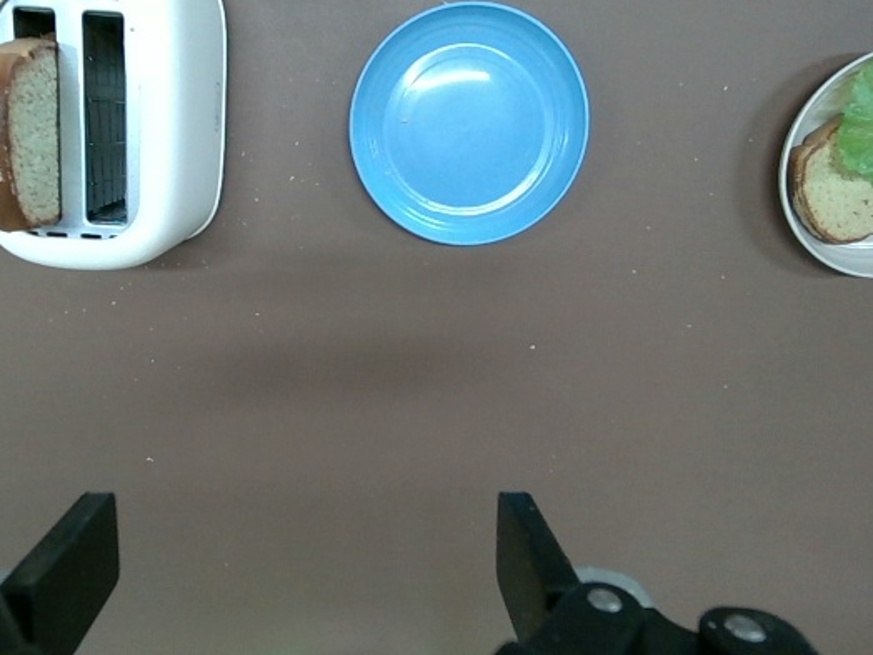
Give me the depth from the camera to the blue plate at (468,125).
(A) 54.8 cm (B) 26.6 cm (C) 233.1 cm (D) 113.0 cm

A

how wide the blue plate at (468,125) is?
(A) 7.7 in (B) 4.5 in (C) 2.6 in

A

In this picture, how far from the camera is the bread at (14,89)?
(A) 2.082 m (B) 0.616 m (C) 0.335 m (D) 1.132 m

C

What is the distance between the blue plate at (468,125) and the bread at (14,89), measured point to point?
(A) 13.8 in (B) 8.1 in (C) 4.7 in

A

